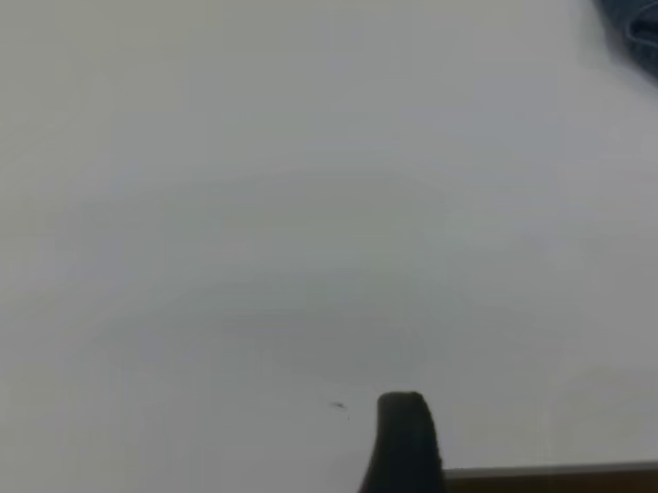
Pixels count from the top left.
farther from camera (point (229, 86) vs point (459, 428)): point (229, 86)
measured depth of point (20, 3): 54 centimeters
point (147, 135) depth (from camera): 49 centimeters
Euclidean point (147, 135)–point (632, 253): 29 centimeters
